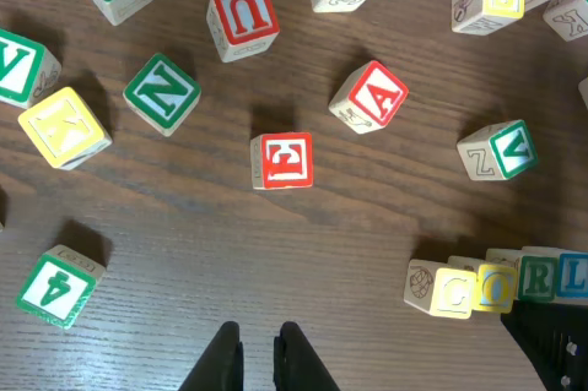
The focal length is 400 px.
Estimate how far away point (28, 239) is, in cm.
22.2
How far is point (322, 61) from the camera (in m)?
0.25
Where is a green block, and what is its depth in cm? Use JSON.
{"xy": [513, 147], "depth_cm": 25.0}
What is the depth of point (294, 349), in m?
0.08
